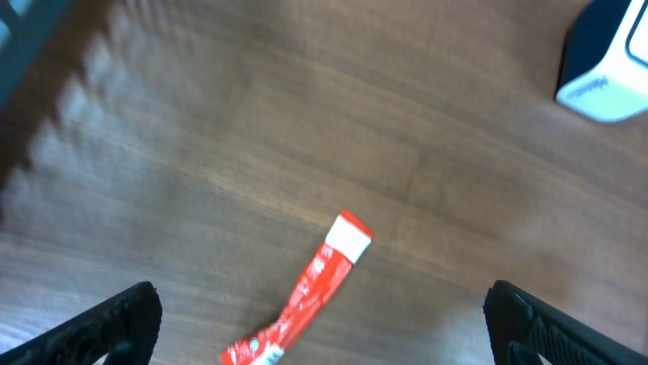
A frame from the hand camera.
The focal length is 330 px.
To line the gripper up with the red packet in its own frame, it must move 0.14 metres down.
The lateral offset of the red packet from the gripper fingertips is 0.05 metres to the left.
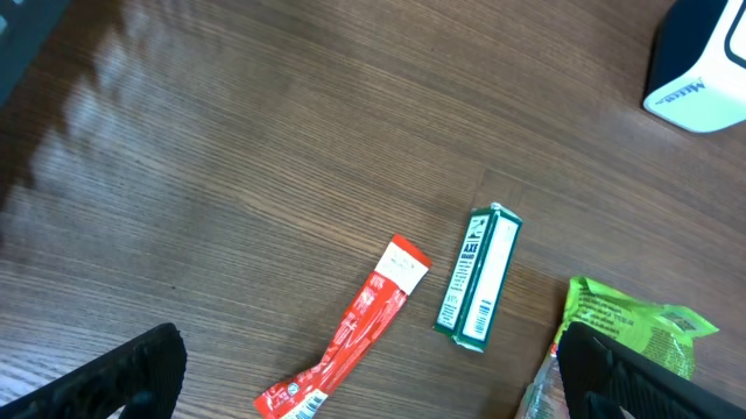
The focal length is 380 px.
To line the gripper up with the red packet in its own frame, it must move 0.14 metres down.
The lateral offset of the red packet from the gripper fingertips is 0.05 metres to the left.
